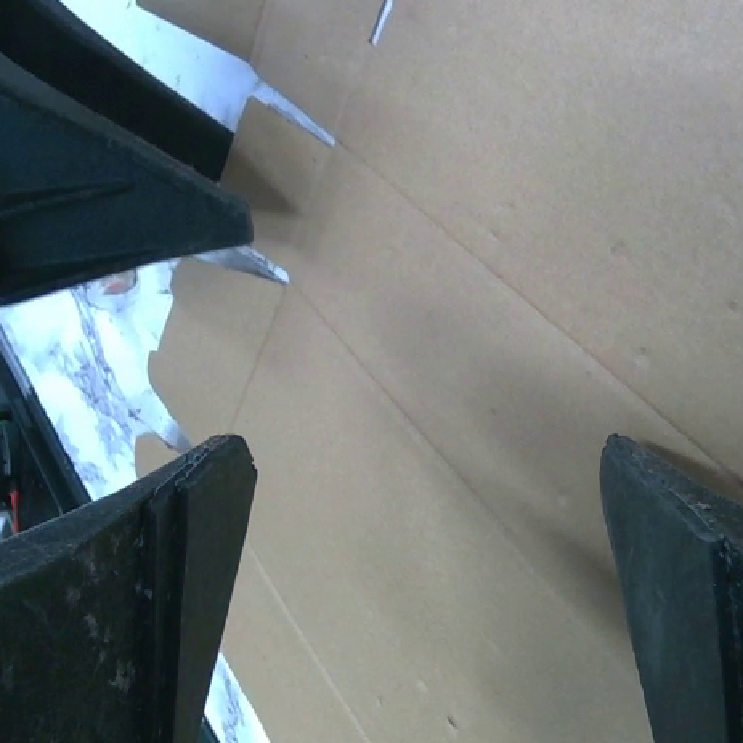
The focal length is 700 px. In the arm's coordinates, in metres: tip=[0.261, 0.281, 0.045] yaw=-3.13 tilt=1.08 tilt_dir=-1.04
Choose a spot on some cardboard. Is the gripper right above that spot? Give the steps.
Cardboard: at (706, 212)
Going straight down, the gripper lands at: (517, 437)
Offset right in the image ≈ 0.050 m
Offset up in the image ≈ 0.047 m
Image right, in the arm's axes = (cos(yaw), sin(yaw)) = (cos(-3.13), sin(-3.13)) = (-1.000, -0.012)
Image up, in the arm's axes = (-sin(yaw), cos(yaw)) = (0.012, -1.000)
Move = offset right × image right + offset up × image up = 0.050 × (-1.000, -0.012) + 0.047 × (0.012, -1.000) = (-0.049, -0.048) m
Target = tip + move = (0.261, 0.281) + (-0.049, -0.048) = (0.212, 0.233) m
Length of the move = √((-0.049)² + (-0.048)²) = 0.069 m
Lined up (within 0.02 m)? 0.069 ≥ 0.02, so no
